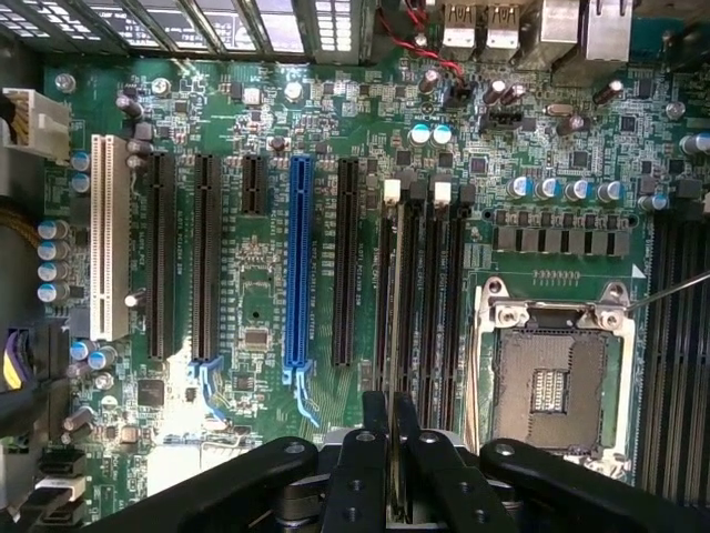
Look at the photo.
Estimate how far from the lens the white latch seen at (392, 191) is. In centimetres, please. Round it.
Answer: The camera is 18 cm from the white latch seen at (392, 191).
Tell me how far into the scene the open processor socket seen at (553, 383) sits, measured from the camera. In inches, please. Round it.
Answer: Somewhere near 8 in.
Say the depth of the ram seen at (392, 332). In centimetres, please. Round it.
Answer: About 20 cm from the camera.
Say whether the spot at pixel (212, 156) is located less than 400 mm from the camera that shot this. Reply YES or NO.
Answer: YES.
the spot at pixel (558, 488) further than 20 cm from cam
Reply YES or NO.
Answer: NO.
